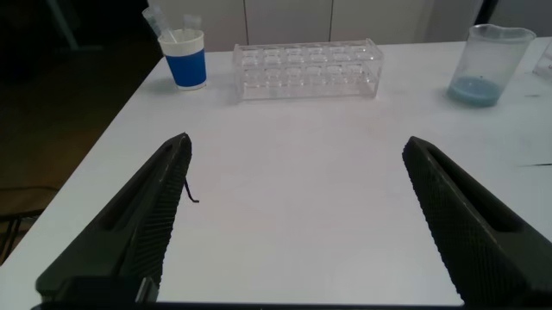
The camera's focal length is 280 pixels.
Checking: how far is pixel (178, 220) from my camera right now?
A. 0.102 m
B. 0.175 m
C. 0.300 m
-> C.
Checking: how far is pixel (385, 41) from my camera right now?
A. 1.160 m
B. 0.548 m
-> A.
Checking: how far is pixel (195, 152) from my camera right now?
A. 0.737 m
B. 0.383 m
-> B.
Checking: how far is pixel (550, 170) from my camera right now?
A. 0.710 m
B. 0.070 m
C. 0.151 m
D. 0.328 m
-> D.
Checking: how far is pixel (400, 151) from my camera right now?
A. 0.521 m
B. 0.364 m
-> B.
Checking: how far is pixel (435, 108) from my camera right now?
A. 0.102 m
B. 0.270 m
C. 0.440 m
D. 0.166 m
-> C.
